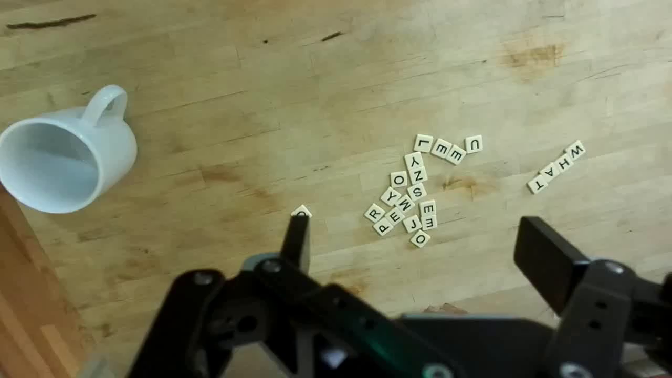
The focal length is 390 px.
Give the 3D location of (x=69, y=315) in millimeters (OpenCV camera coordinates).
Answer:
(-926, 431, 1324)

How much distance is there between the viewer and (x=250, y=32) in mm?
388

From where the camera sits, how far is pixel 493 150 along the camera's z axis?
0.452m

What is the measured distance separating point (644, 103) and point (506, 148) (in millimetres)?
163

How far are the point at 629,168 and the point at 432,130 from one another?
10.09 inches

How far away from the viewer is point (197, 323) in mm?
90

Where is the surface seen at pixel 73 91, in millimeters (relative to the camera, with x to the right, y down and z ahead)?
(-270, -102, 394)

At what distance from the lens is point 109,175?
35.9 cm

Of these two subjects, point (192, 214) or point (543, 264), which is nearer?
point (543, 264)

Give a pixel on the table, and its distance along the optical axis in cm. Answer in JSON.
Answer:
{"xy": [315, 99], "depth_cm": 41.5}

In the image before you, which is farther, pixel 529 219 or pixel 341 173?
pixel 341 173

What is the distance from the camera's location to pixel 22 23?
0.370 meters

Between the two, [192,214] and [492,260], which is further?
[492,260]

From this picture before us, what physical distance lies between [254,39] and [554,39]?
0.316 meters

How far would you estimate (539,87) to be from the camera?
429 millimetres

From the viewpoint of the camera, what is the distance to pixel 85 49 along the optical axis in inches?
15.00

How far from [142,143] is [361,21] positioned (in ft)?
0.875

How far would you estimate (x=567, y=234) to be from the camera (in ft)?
1.645
